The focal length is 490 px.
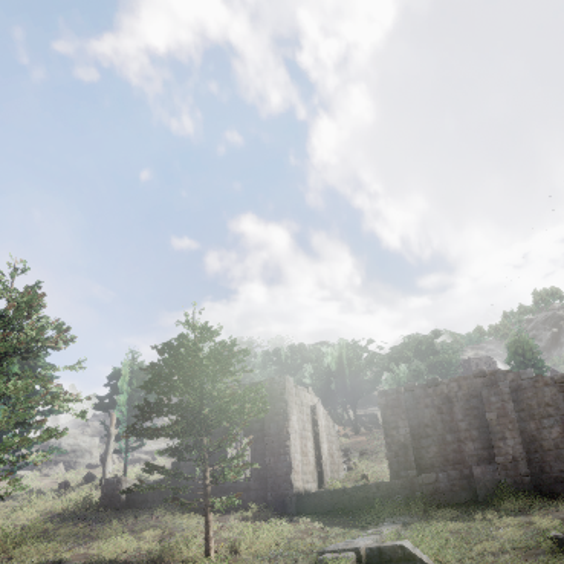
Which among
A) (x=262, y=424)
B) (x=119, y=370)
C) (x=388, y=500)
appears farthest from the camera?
(x=119, y=370)

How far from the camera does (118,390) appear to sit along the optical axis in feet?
134

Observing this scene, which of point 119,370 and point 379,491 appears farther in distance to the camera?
point 119,370

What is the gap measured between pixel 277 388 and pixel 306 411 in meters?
4.23

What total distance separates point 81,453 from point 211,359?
4855 centimetres

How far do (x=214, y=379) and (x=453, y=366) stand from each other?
53743 millimetres

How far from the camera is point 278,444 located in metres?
24.5

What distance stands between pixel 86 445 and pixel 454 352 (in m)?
46.3

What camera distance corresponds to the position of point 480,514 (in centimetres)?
1741

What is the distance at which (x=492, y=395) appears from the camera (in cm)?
2134

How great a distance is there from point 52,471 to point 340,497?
40.4 meters

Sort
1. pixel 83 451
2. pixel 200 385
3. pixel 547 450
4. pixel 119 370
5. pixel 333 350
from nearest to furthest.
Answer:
pixel 200 385
pixel 547 450
pixel 119 370
pixel 83 451
pixel 333 350

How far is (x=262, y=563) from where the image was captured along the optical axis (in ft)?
45.3

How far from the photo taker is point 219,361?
15651mm

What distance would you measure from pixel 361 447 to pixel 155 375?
1303 inches

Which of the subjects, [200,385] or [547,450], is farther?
[547,450]

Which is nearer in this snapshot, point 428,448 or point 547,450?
point 547,450

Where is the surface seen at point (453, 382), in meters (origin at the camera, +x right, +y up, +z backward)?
(8.46, -5.19, -22.70)

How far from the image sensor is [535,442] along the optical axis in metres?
20.2

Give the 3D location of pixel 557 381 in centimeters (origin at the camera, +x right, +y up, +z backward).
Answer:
(1272, -479, -2059)

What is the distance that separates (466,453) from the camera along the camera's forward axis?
2135 centimetres

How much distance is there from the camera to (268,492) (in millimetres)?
23712

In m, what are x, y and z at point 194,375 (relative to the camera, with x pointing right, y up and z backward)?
(-2.65, -3.16, -16.01)
